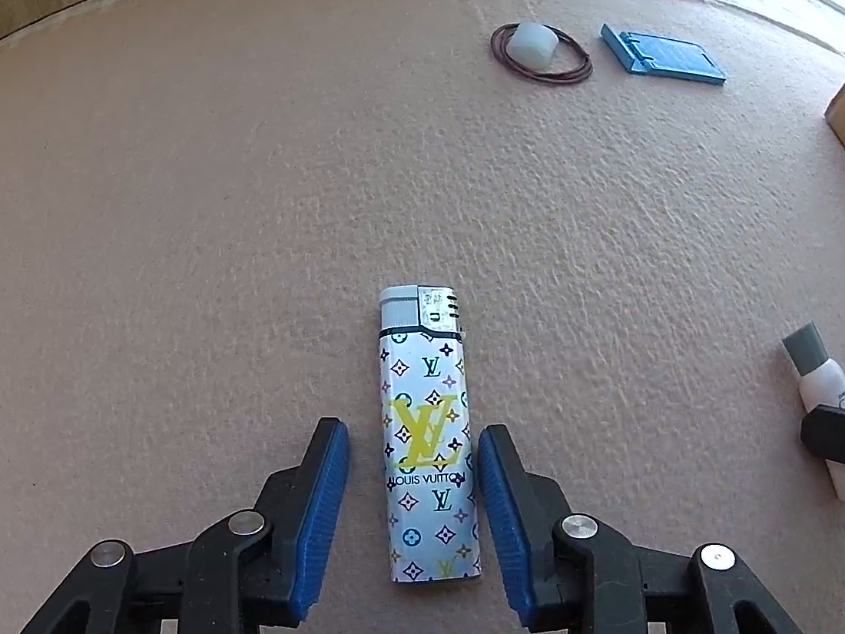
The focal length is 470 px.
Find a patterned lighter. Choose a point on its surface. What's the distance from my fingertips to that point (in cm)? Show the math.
Where the fingertips would meet: at (411, 432), depth ~ 13.1 cm
Patterned lighter: at (429, 463), depth ~ 11.4 cm
Ahead = object depth - fingertip depth = 11.4 - 13.1 = -1.7 cm
Right of the fingertips ~ 0.4 cm
Down from the fingertips ~ 0.4 cm
Distance = sqrt(ahead**2 + right**2 + down**2) = sqrt((-1.7)**2 + 0.4**2 + 0.4**2) = 1.8 cm
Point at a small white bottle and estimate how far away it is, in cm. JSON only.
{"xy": [809, 345], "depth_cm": 12.5}
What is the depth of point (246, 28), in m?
0.210
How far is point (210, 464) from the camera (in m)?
0.121
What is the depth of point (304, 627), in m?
0.103
